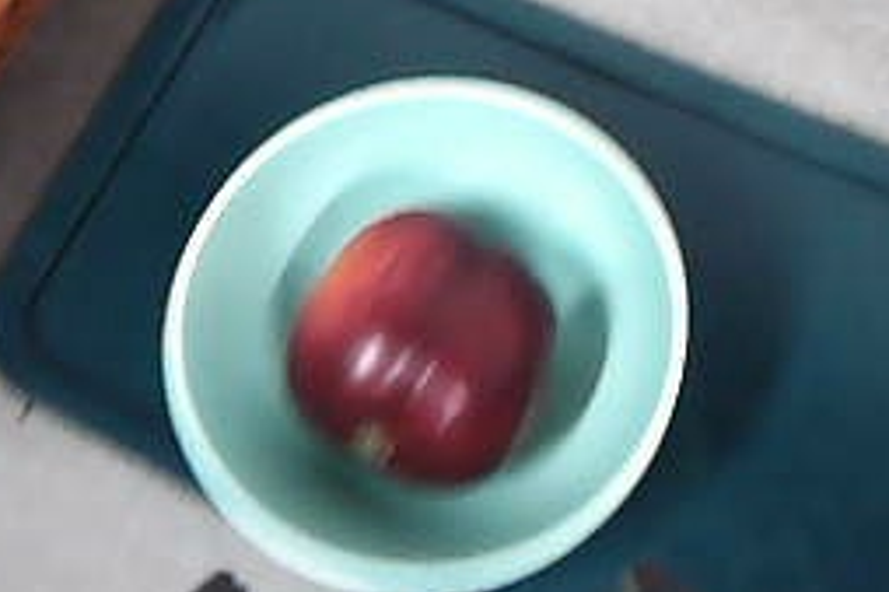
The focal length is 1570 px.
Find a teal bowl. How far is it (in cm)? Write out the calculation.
Position in the image: (610, 401)
Edge pixels: (307, 576), (545, 100)
Apparent size = sqrt((545 - 307)^2 + (576 - 100)^2) = 532 px
Physical size: about 12.2 cm
Depth = focal length * physical size / apparent size = 1570 * 12.2 / 532 = 36.0 cm
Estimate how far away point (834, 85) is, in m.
0.42
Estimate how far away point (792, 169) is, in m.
0.41
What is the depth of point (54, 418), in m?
0.43
